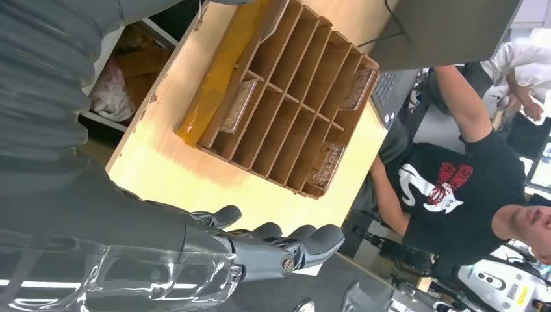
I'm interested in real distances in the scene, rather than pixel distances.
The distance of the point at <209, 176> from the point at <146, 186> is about 9 centimeters.
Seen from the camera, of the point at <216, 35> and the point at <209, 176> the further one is the point at <209, 176>.
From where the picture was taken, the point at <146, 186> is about 34 centimeters away.
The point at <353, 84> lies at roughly 35 centimeters from the camera.
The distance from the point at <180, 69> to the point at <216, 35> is 6 centimeters.
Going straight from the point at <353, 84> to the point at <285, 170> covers 14 centimeters.
